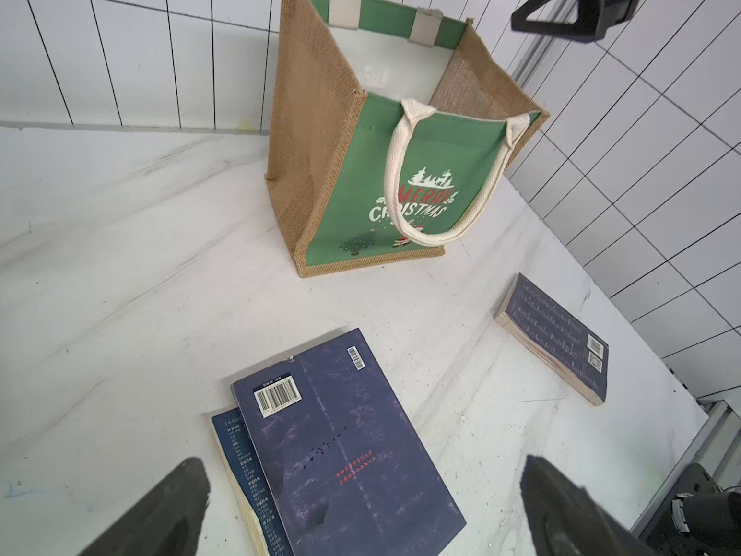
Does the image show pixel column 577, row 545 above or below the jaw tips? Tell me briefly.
Pixel column 577, row 545 appears below the jaw tips in the image.

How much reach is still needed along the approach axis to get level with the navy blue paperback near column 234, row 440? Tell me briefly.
The navy blue paperback near column 234, row 440: 13.4 centimetres.

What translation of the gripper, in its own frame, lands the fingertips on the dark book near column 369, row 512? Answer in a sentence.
The hand-frame displacement from the fingertips to the dark book near column 369, row 512 is 0.9 centimetres to the right, 20.0 centimetres down and 10.6 centimetres forward.

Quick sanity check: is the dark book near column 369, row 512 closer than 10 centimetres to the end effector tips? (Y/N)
N

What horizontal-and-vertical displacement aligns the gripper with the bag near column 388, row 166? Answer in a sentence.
Translate 2.6 centimetres to the right and 5.0 centimetres up.

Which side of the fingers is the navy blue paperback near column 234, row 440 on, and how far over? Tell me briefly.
Approximately 10.8 centimetres to the left.

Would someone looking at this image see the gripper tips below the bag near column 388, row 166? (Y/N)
Y.

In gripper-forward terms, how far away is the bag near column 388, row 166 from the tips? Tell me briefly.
23.3 centimetres or so.

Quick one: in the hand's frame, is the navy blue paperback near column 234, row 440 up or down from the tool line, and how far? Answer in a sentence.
The TCP, moving up or down in gripper coordinates to center on the navy blue paperback near column 234, row 440, needs to go 15.0 centimetres down.

